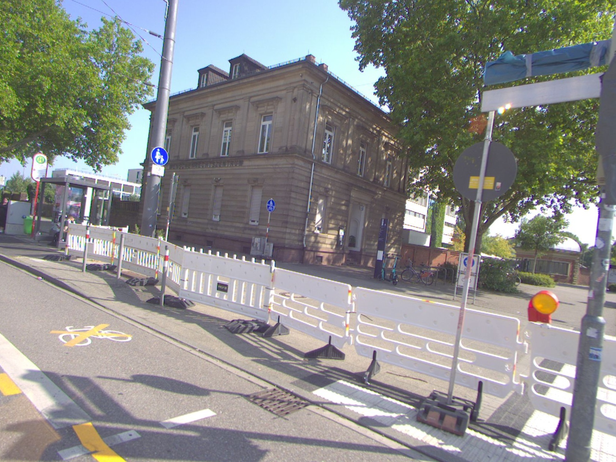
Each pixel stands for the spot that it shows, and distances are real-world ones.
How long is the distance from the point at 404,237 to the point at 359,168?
10305mm

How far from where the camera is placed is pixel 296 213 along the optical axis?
19.7 m

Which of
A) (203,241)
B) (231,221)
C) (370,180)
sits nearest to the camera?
(231,221)

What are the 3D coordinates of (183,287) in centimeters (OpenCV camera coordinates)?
(-241, 104, 730)

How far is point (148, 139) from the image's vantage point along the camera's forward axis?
29494mm

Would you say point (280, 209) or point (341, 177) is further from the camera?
point (341, 177)

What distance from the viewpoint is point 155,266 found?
30.1 feet

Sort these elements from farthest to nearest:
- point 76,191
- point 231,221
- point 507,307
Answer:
point 231,221
point 76,191
point 507,307

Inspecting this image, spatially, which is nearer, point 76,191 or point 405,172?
point 76,191

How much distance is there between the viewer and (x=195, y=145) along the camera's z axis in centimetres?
2584

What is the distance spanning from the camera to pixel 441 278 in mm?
23801

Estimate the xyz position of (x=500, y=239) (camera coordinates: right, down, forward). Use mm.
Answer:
(30156, 1320, 59711)

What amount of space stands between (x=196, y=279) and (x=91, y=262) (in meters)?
6.45

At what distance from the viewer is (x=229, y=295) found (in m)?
6.73

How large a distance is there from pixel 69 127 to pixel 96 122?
4.55 metres

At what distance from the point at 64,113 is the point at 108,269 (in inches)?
780

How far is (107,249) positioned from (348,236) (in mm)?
15217

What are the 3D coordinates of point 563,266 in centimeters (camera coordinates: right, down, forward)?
(2843, 378, 4227)

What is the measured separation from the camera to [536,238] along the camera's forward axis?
32.9m

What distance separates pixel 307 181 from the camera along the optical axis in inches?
795

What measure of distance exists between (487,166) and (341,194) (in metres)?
18.9

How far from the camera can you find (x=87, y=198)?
45.1 ft

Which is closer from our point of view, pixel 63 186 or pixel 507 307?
pixel 507 307
